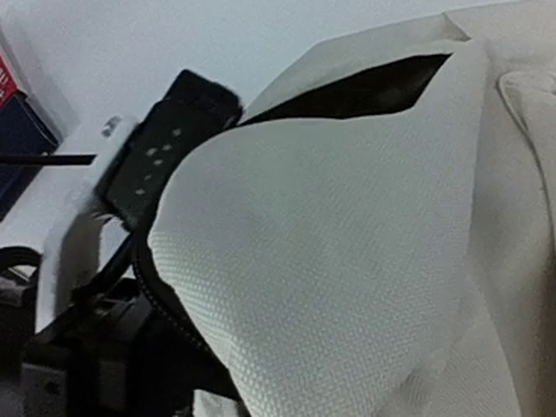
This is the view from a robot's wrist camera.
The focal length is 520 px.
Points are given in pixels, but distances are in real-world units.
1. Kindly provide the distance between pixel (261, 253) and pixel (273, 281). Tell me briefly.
About 8 millimetres apart.
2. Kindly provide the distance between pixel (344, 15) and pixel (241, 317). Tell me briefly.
About 321 millimetres apart.
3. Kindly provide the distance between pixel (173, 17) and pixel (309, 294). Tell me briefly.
About 368 millimetres apart.
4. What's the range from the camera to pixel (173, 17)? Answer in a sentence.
It's roughly 411 millimetres from the lens.
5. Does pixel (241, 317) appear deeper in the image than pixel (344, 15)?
no
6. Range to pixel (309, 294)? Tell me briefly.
103 millimetres.
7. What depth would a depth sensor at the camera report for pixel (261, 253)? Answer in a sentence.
Its depth is about 108 millimetres.
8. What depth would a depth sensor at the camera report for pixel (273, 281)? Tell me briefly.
Roughly 103 millimetres.
